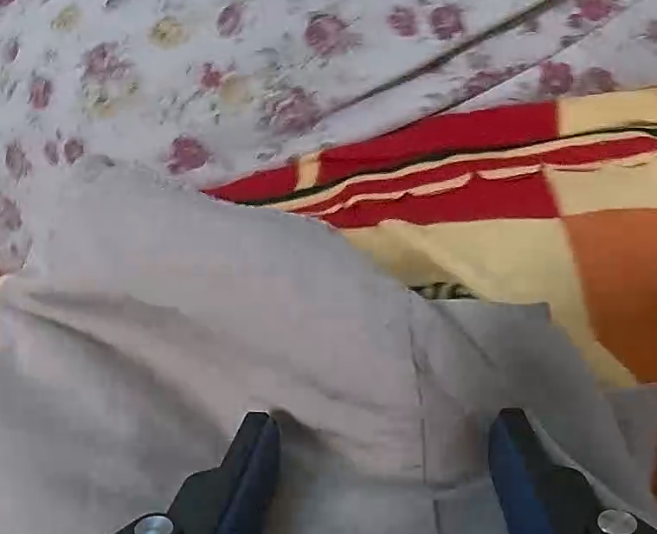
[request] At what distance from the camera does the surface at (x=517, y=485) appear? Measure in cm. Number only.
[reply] 9.1
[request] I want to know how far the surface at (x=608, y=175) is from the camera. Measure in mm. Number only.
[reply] 218
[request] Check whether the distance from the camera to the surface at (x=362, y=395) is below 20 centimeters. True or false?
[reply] true
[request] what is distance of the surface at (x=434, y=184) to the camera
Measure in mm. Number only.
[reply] 256
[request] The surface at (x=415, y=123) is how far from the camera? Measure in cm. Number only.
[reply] 28.8
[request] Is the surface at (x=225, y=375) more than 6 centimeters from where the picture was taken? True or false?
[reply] true
